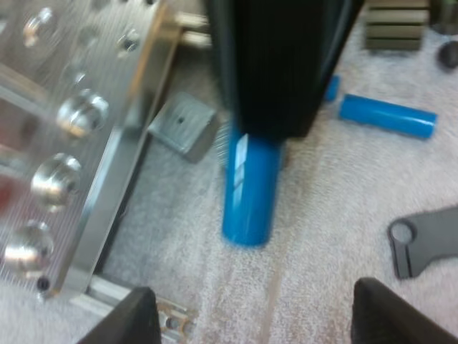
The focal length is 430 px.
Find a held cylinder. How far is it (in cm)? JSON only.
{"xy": [250, 189], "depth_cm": 13.5}
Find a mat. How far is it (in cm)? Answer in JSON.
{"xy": [358, 186], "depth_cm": 31.4}
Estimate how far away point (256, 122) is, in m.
0.120
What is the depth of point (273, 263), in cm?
31.7
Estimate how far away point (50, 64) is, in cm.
33.8
